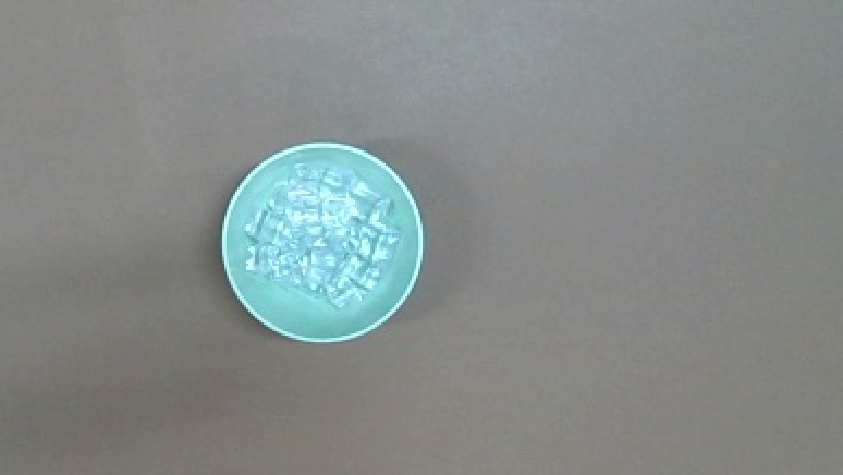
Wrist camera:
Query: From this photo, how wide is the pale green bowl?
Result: It measures about 0.134 m.
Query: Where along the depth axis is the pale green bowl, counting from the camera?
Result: Somewhere near 0.593 m.
